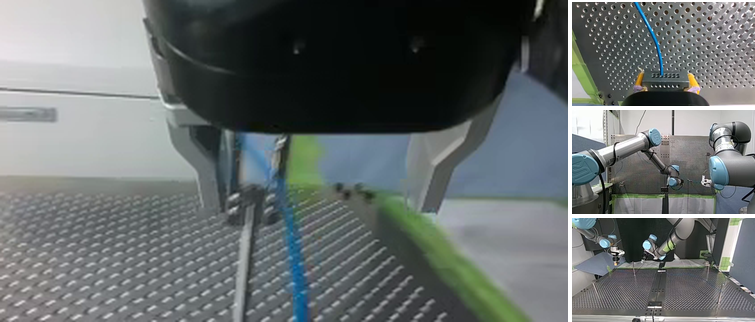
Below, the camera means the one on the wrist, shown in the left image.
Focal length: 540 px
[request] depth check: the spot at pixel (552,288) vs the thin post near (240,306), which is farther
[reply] The spot at pixel (552,288)
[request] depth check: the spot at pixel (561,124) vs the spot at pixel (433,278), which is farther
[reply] The spot at pixel (561,124)
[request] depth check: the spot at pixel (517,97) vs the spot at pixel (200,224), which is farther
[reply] The spot at pixel (517,97)
